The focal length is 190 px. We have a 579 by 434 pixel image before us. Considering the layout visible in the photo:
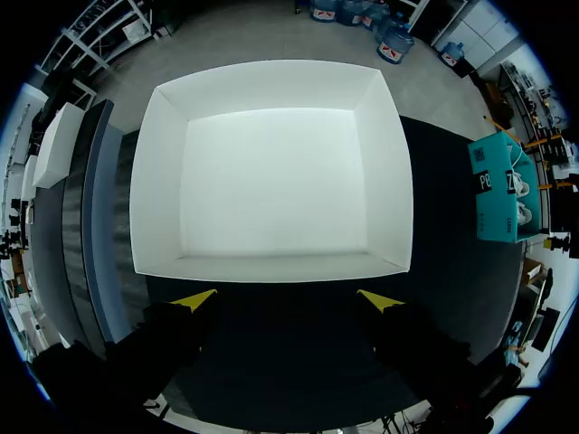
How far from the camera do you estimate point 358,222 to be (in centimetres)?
34.6

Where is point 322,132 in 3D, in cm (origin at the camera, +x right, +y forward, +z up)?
(6.8, 34.5, 17.7)

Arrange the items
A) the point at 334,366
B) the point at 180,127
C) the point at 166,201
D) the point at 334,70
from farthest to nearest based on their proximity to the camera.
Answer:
the point at 334,366 → the point at 180,127 → the point at 166,201 → the point at 334,70

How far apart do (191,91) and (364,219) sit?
0.401 m

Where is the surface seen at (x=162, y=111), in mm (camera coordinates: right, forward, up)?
(-223, 243, 196)

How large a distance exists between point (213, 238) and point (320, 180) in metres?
0.228

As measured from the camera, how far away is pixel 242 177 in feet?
1.129

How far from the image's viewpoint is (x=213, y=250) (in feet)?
1.129

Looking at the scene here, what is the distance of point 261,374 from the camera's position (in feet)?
1.140

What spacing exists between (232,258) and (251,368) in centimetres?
27.9

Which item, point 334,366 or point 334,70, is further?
point 334,366

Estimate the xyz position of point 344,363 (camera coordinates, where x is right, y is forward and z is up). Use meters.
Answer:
(0.133, 0.348, -0.334)

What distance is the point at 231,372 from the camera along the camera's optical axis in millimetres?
347

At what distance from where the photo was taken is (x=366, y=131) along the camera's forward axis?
30.7 cm

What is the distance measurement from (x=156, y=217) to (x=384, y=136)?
38.8cm

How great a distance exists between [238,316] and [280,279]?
0.205 m

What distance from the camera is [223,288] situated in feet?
1.137

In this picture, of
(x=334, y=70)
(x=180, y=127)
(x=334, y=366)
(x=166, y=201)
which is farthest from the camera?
(x=334, y=366)

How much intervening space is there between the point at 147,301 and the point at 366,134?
0.616m

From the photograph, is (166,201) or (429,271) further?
(429,271)

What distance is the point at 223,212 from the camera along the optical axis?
344mm

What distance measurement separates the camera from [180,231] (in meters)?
0.343
